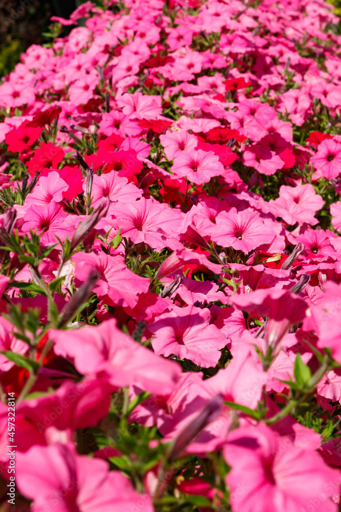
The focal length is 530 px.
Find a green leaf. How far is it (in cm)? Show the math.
Location: (244, 409)
Endpoints: (225, 401), (260, 417)
Apparent size = sqrt((260 - 225)^2 + (417 - 401)^2) = 38 px
True size ≈ 2.1 cm
Distance = focal length * true size / apparent size = 530 * 2.1 / 38 = 29.3 cm
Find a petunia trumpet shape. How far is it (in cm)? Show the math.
Location: (115, 357)
Endpoints: (49, 332), (176, 381)
Apparent size = sqrt((176 - 49)^2 + (381 - 332)^2) = 136 px
True size ≈ 7.0 cm
Distance = focal length * true size / apparent size = 530 * 7.0 / 136 = 27.3 cm
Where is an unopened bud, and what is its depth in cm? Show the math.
Location: (197, 426)
Endpoints: (167, 459), (222, 396)
Apparent size = sqrt((222 - 167)^2 + (459 - 396)^2) = 84 px
True size ≈ 4.2 cm
Distance = focal length * true size / apparent size = 530 * 4.2 / 84 = 26.5 cm
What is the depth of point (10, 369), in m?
0.315
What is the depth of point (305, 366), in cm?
31.4
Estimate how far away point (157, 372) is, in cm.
27.1
